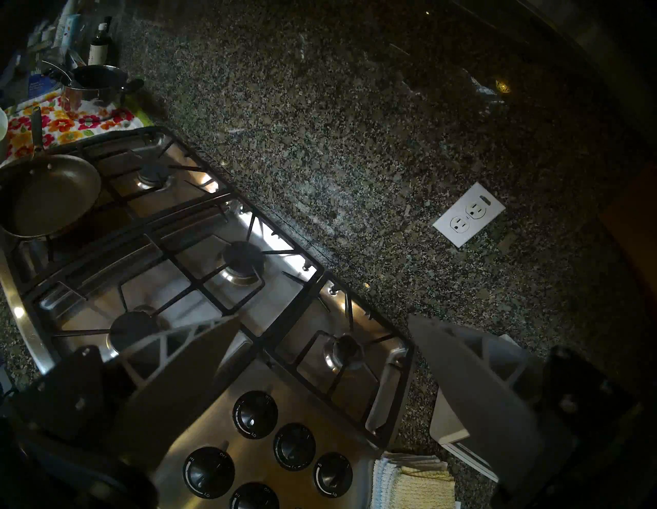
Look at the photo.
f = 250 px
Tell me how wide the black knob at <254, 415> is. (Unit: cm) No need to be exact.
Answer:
Somewhere near 7 cm.
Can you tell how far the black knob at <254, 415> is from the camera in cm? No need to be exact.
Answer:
Close to 34 cm.
